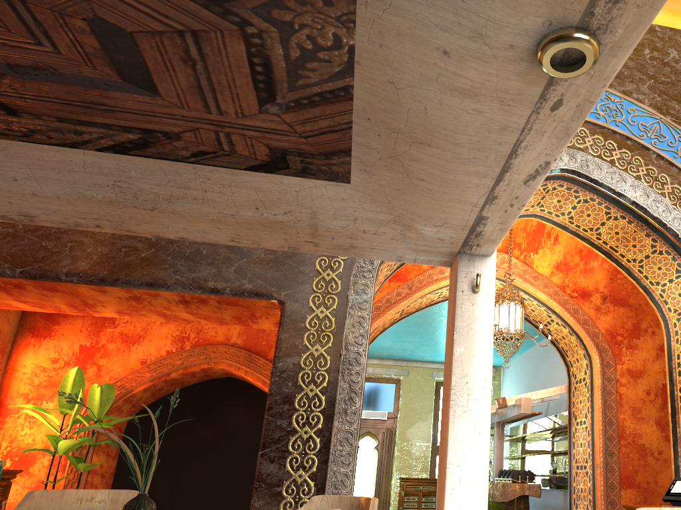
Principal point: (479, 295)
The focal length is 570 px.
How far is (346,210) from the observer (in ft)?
9.04

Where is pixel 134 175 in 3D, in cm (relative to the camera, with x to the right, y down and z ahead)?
(-154, -54, 252)

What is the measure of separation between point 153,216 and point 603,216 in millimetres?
4771

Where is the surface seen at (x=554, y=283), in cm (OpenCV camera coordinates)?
(124, -20, 915)

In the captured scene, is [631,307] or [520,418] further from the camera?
[520,418]

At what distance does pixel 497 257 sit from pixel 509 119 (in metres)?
6.91

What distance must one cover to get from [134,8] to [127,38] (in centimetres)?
15

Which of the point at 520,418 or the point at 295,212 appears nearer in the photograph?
the point at 295,212

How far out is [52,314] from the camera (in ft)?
24.3

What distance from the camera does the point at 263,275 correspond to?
4.97 m

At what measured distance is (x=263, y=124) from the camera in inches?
85.9

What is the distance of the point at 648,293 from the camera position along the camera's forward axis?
6.99 m

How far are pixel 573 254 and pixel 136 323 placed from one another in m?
6.37

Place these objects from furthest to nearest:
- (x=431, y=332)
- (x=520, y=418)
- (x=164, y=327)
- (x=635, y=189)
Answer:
1. (x=431, y=332)
2. (x=520, y=418)
3. (x=164, y=327)
4. (x=635, y=189)

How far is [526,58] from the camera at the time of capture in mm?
1664

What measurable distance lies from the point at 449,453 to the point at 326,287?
2717mm

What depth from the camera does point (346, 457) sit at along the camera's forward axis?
4.60m

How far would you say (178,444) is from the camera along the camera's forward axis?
26.3 ft

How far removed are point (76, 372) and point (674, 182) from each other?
7184mm

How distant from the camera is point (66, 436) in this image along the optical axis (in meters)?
6.61

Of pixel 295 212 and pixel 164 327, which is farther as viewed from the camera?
pixel 164 327

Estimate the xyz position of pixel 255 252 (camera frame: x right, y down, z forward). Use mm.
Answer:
(-1967, -380, 5017)

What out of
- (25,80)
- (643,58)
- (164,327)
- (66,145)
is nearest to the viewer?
(25,80)
